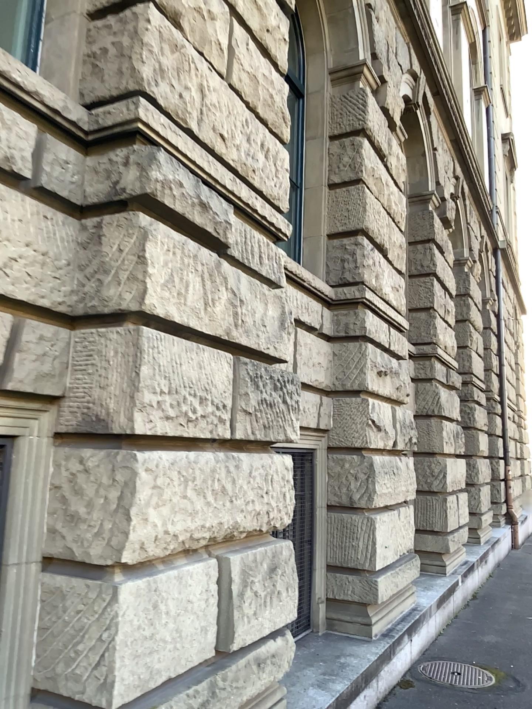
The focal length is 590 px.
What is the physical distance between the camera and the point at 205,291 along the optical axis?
2.92 m

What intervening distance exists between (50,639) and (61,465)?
2.20 ft

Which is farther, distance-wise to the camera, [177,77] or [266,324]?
[266,324]

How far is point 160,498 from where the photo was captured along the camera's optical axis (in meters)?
2.44

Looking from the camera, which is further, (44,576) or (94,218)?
(94,218)

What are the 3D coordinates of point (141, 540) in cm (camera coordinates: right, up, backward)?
(-49, -77, -235)

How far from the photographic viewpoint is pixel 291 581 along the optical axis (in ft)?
11.4

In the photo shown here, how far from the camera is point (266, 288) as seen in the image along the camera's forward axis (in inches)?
144

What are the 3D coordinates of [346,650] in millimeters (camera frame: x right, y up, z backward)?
(624, -2331, -4547)

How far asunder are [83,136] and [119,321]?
2.87 ft

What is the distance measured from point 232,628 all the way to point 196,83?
2.77 meters

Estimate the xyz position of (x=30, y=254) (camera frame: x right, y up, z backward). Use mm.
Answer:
(-956, 375, -2418)

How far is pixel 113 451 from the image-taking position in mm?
2387

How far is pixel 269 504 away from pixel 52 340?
5.13 feet

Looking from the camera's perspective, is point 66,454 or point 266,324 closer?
point 66,454

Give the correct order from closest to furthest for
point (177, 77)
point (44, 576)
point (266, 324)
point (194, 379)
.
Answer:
point (44, 576) < point (194, 379) < point (177, 77) < point (266, 324)

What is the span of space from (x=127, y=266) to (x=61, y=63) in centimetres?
112

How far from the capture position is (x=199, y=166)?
3033mm

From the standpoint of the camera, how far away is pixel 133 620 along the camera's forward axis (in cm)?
228

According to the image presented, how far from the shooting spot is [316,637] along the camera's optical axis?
4738 mm

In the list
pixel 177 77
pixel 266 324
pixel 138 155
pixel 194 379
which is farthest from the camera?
pixel 266 324

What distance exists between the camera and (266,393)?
11.1ft

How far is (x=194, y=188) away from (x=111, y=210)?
432mm
